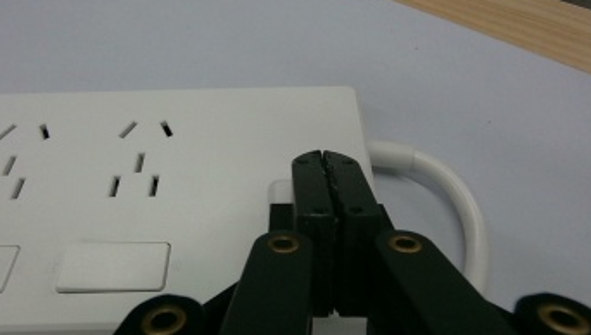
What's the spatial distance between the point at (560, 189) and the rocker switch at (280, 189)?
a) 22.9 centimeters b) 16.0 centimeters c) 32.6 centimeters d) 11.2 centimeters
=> d
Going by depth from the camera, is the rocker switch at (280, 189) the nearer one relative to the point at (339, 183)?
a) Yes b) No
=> b
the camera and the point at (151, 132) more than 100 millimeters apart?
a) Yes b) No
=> a
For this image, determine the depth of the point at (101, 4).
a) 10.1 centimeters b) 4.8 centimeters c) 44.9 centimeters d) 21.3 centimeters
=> d
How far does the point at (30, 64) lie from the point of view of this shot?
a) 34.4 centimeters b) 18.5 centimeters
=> b
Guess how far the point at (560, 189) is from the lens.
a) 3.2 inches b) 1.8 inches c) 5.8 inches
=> c
